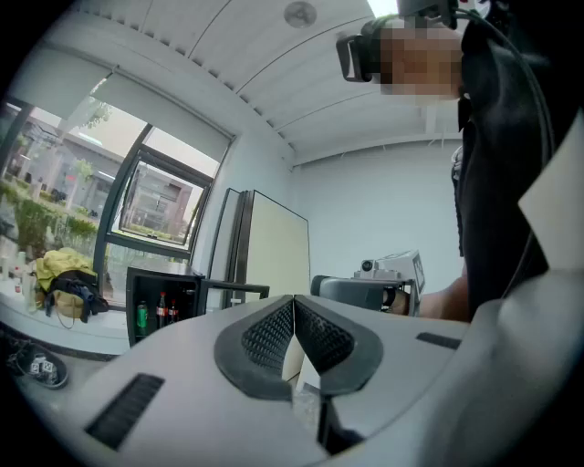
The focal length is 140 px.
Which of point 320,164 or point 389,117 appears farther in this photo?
point 320,164

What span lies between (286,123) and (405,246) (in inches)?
79.75

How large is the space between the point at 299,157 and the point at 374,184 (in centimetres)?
123.1

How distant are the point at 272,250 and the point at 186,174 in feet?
4.051

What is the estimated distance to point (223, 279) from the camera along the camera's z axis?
1.122 m

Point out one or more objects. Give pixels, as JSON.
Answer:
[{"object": "soda bottle", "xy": [162, 310]}, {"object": "green can", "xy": [140, 316]}, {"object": "fridge", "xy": [164, 273]}]

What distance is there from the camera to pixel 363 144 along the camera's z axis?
145.7 cm

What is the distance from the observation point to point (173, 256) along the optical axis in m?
1.124

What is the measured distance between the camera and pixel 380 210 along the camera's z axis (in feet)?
4.312

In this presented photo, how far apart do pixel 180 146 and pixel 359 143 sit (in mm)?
2125

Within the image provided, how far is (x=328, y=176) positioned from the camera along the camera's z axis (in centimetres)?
179.9

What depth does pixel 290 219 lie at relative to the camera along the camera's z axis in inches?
60.18

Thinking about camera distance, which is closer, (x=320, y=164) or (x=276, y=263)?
(x=276, y=263)

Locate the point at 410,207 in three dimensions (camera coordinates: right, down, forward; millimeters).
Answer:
(1192, -248, 1142)

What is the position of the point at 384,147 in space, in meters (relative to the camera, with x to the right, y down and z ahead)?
(1.176, -1.087, 1.410)

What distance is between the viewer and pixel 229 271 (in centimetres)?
109.3

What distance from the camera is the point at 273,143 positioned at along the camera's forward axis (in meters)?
1.772
